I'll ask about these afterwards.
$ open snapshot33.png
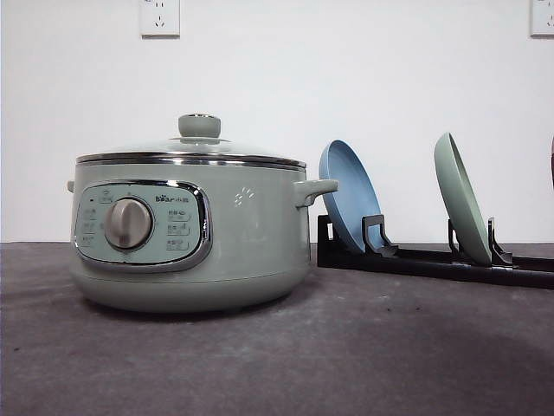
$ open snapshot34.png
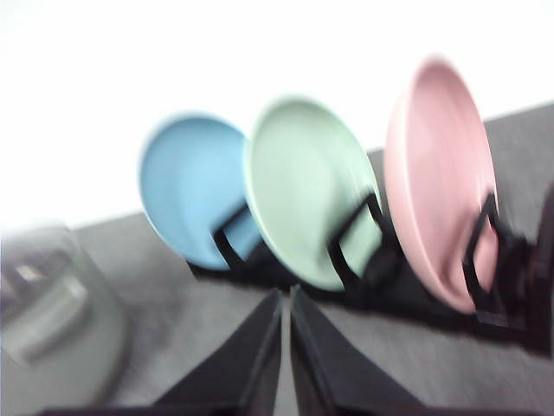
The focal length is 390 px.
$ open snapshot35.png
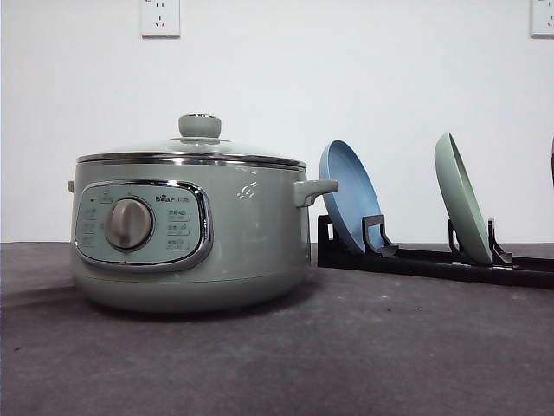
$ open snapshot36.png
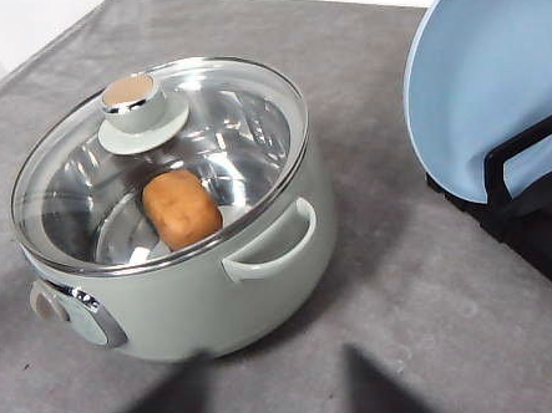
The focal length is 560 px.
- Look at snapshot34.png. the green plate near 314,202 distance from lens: 424mm
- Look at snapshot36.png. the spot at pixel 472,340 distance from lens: 416mm
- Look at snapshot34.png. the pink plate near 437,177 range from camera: 373mm
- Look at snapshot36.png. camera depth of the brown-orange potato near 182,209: 449mm
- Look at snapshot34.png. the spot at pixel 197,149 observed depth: 526mm
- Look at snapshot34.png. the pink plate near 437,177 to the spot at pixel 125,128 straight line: 610mm
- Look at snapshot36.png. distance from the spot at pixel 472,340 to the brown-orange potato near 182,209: 243mm
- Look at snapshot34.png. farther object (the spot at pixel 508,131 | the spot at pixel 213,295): the spot at pixel 508,131
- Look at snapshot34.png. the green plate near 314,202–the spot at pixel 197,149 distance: 194mm
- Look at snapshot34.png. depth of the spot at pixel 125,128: 761mm
